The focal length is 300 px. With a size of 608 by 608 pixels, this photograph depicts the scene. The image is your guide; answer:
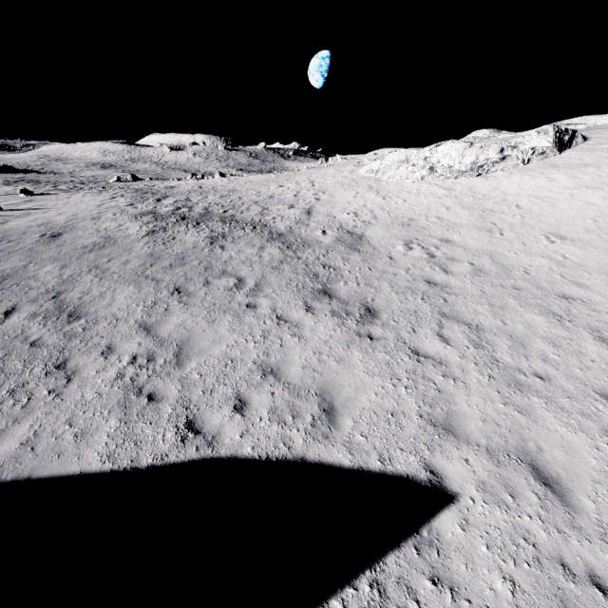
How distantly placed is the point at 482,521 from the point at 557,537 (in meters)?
1.07

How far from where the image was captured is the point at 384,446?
6.02 meters

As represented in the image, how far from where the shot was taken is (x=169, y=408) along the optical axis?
6.68 metres

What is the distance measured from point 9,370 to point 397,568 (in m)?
9.25

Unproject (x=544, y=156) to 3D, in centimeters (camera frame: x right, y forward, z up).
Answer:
(1652, 2086, 1014)

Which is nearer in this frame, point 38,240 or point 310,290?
point 310,290

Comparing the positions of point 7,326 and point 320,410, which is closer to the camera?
point 320,410

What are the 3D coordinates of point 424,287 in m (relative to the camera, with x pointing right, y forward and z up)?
(4.39, 11.09, 0.61)

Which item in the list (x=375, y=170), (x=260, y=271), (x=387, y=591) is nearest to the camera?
(x=387, y=591)

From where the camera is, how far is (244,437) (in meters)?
6.14

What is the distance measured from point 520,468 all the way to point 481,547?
1.75 m

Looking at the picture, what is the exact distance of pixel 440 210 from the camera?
1783 cm

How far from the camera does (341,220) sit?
59.0 feet

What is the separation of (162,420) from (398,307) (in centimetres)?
748

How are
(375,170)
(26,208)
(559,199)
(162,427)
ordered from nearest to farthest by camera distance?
1. (162,427)
2. (559,199)
3. (26,208)
4. (375,170)

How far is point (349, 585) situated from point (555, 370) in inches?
272

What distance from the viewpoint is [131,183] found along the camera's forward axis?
46469 mm

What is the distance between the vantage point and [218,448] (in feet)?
19.5

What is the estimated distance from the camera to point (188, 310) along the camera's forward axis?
32.1ft

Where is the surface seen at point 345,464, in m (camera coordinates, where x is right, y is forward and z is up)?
(0.78, 5.73, -3.02)

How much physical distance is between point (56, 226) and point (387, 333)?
1862 cm

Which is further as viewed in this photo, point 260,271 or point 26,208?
point 26,208

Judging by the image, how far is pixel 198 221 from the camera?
726 inches
